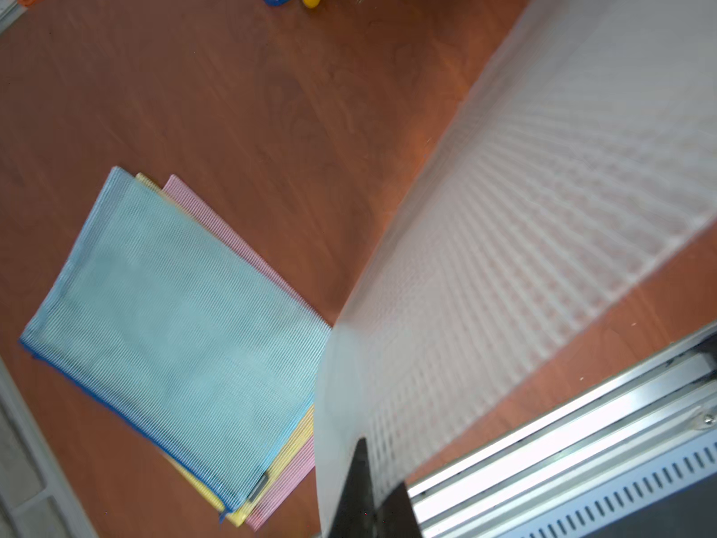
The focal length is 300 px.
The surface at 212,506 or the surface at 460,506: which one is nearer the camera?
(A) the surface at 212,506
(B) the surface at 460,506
(B) the surface at 460,506

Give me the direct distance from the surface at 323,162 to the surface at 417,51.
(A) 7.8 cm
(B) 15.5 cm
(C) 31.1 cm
(B) 15.5 cm

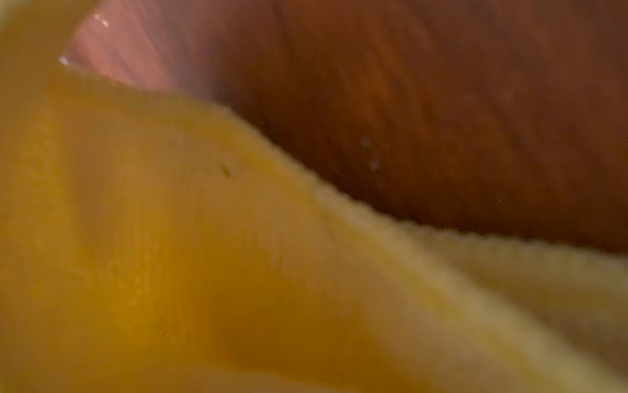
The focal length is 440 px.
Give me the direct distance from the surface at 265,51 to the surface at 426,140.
2.4 cm

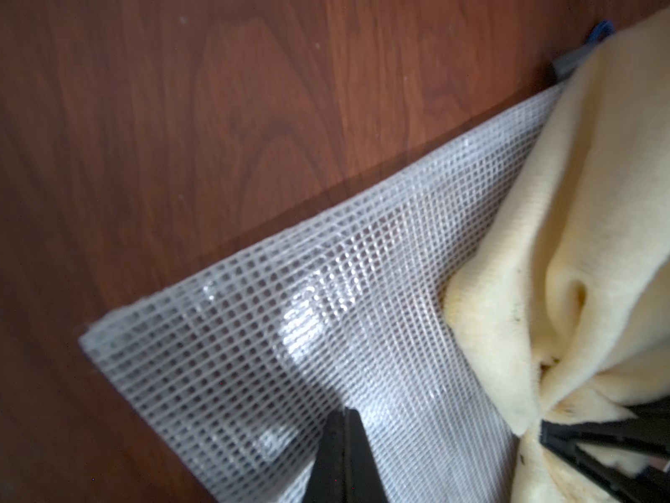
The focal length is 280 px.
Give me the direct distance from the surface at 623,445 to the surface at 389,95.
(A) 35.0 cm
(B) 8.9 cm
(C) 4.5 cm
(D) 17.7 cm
(D) 17.7 cm

